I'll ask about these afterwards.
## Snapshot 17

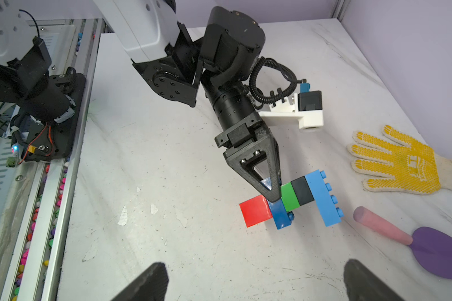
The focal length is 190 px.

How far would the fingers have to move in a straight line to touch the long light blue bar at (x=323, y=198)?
15.4 centimetres
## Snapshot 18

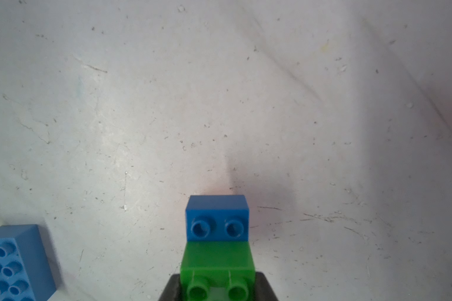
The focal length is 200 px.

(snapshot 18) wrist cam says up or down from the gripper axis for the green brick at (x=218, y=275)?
up
